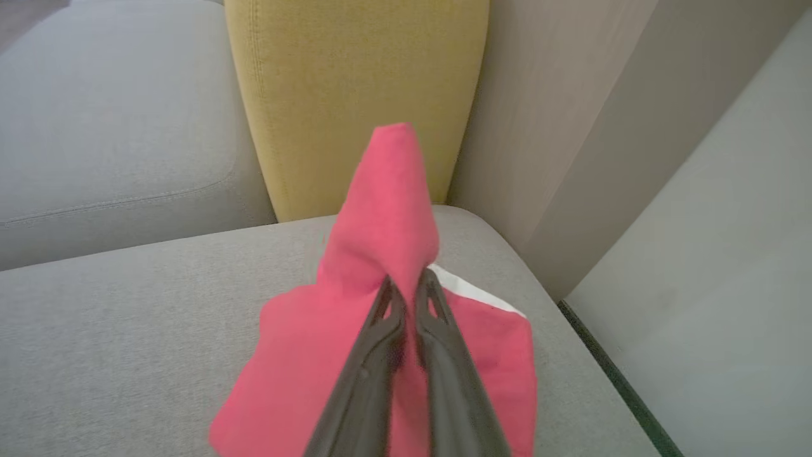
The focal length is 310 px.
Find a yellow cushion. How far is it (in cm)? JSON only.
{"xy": [353, 65], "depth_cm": 34.3}
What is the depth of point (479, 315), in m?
0.266
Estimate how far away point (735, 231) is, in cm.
38.5
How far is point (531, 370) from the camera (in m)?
0.242
